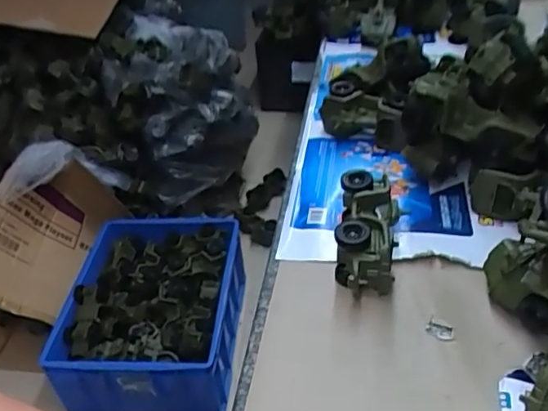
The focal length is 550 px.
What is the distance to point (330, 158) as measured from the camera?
3.057 feet

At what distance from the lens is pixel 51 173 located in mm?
1438

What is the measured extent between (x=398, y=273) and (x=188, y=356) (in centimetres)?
69.6

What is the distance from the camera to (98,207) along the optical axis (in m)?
1.591

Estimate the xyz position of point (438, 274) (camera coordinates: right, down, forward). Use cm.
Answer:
(21.2, 9.0, 70.0)

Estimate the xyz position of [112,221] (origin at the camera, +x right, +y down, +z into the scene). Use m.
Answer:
(-0.469, 0.048, 1.585)

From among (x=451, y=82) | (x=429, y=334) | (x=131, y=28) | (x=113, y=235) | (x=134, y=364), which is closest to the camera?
(x=429, y=334)

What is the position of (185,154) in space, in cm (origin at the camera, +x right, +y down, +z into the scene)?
(-27.9, -16.2, 173.0)

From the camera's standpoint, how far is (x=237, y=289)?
157.4 centimetres

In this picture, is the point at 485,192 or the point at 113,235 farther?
the point at 113,235

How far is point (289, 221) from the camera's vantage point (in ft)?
2.659

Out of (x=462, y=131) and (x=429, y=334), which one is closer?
(x=429, y=334)

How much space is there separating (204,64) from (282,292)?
1181 millimetres

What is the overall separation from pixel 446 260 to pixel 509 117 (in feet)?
0.710

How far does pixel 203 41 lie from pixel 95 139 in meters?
0.433

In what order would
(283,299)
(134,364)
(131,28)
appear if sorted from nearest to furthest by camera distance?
(283,299), (134,364), (131,28)

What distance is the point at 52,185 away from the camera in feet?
5.067

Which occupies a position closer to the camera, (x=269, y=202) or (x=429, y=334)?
(x=429, y=334)

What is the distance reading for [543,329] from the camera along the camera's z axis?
56.8 cm

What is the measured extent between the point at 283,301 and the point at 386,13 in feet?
3.041

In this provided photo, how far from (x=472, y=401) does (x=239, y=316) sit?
1047 millimetres

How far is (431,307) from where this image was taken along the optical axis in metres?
0.653

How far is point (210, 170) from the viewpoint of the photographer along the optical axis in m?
1.777
